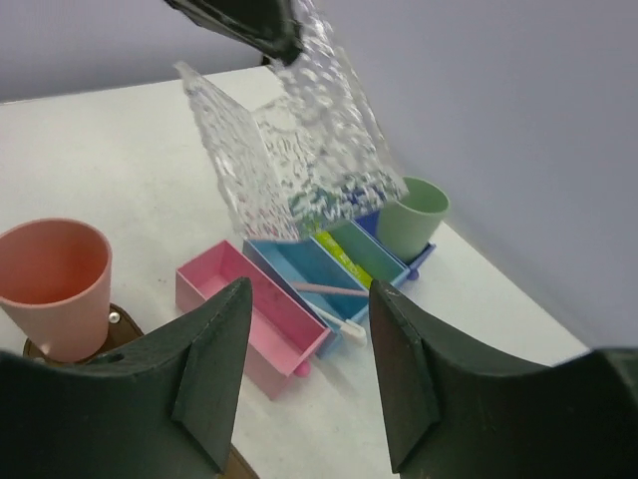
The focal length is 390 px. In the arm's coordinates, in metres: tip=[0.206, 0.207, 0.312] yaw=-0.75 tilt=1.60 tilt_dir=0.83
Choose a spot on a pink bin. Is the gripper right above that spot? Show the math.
Pink bin: pixel (286, 334)
Where the gripper would land: (224, 469)
Offset right in the picture ≈ 0.051 m
Offset up in the picture ≈ 0.146 m
Picture right, in the arm's axes = (cos(yaw), sin(yaw)) = (cos(-0.75), sin(-0.75)) = (0.732, -0.682)
Picture up, in the arm's axes = (-sin(yaw), cos(yaw)) = (0.682, 0.732)
Move = offset right · picture right + offset up · picture up = 0.051 · (0.732, -0.682) + 0.146 · (0.682, 0.732) = (0.137, 0.072) m
New position = tip + move = (0.206, 0.207) + (0.137, 0.072) = (0.343, 0.279) m
Length of the move = √(0.137² + 0.072²) = 0.155 m
Lined up (within 0.02 m)? 0.155 ≥ 0.02, so no
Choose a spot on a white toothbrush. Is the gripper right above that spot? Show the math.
White toothbrush: pixel (353, 331)
Where the gripper would land: (224, 469)
Offset right in the picture ≈ 0.107 m
Offset up in the picture ≈ 0.117 m
Picture right, in the arm's axes = (cos(yaw), sin(yaw)) = (cos(-0.75), sin(-0.75)) = (0.732, -0.682)
Picture up, in the arm's axes = (-sin(yaw), cos(yaw)) = (0.682, 0.732)
Move = offset right · picture right + offset up · picture up = 0.107 · (0.732, -0.682) + 0.117 · (0.682, 0.732) = (0.158, 0.013) m
New position = tip + move = (0.206, 0.207) + (0.158, 0.013) = (0.364, 0.220) m
Length of the move = √(0.158² + 0.013²) = 0.159 m
Lined up (within 0.02 m)? 0.159 ≥ 0.02, so no
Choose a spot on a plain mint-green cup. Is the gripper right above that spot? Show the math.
Plain mint-green cup: pixel (409, 222)
Where the gripper would land: (224, 469)
Offset right in the picture ≈ 0.175 m
Offset up in the picture ≈ 0.258 m
Picture right, in the arm's axes = (cos(yaw), sin(yaw)) = (cos(-0.75), sin(-0.75)) = (0.732, -0.682)
Picture up, in the arm's axes = (-sin(yaw), cos(yaw)) = (0.682, 0.732)
Move = offset right · picture right + offset up · picture up = 0.175 · (0.732, -0.682) + 0.258 · (0.682, 0.732) = (0.304, 0.070) m
New position = tip + move = (0.206, 0.207) + (0.304, 0.070) = (0.510, 0.277) m
Length of the move = √(0.304² + 0.070²) = 0.312 m
Lined up (within 0.02 m)? 0.312 ≥ 0.02, so no
